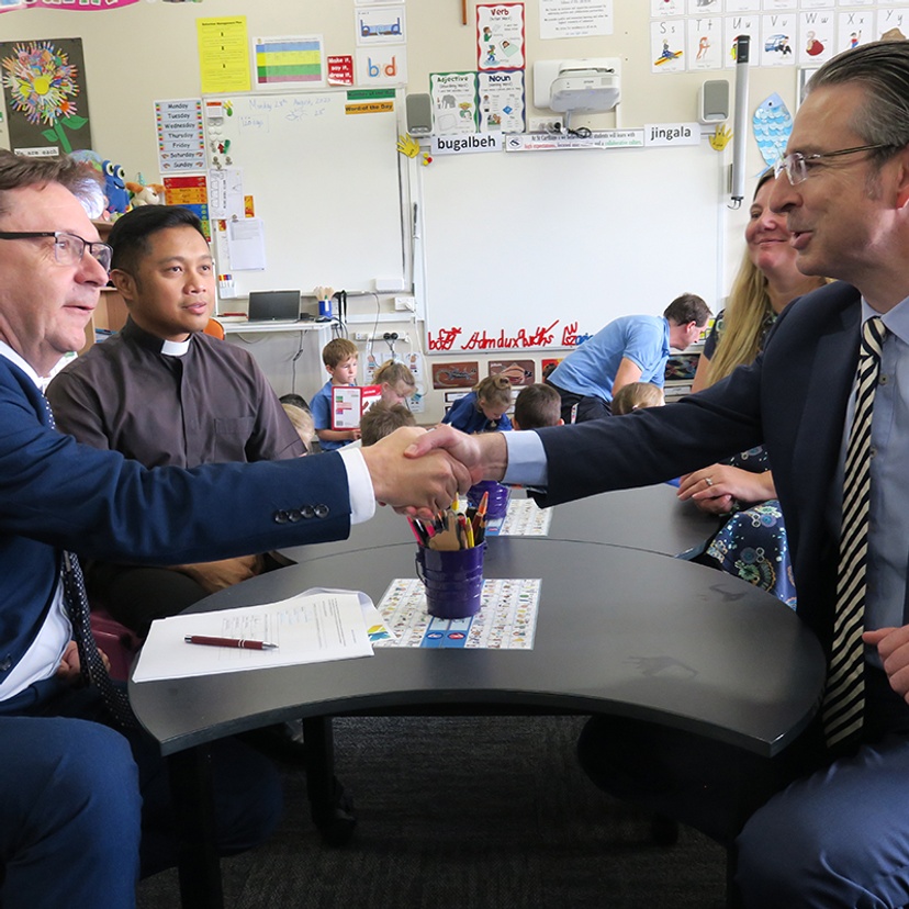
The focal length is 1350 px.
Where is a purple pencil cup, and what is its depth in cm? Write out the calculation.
Position in the image: (451, 581)
Edges: (441, 551), (463, 617)
Size in pixels = sqrt((463 - 441)^2 + (617 - 551)^2) = 70 px
Physical size ≈ 9.2 cm
Distance from the camera = focal length * physical size / size in pixels = 1350 * 9.2 / 70 = 177.4 cm
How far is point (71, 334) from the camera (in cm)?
195.4
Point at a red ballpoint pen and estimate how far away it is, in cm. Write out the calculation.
Position in the image: (229, 642)
Edges: (183, 638), (277, 647)
Size in pixels = sqrt((277 - 183)^2 + (647 - 638)^2) = 94 px
Physical size ≈ 11.9 cm
Distance from the camera = focal length * physical size / size in pixels = 1350 * 11.9 / 94 = 170.9 cm
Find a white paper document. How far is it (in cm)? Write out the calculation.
Position in the image: (265, 621)
Edges: (139, 654), (366, 619)
Size in pixels = sqrt((366 - 139)^2 + (654 - 619)^2) = 230 px
Physical size ≈ 29.9 cm
Distance from the camera = focal length * physical size / size in pixels = 1350 * 29.9 / 230 = 175.5 cm
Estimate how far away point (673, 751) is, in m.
1.823
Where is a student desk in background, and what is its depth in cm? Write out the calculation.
Position in the image: (569, 522)
Edges: (285, 551), (717, 518)
Size in pixels = sqrt((717 - 285)^2 + (551 - 518)^2) = 433 px
Physical size ≈ 73.8 cm
Distance from the camera = focal length * physical size / size in pixels = 1350 * 73.8 / 433 = 230.1 cm
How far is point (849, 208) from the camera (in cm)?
183.8
